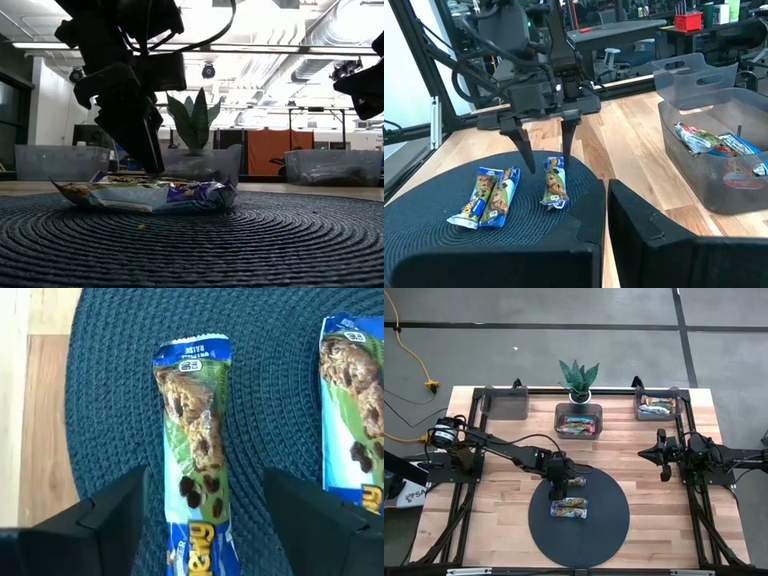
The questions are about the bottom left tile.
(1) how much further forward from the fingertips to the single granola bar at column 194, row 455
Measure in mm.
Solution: 10 mm.
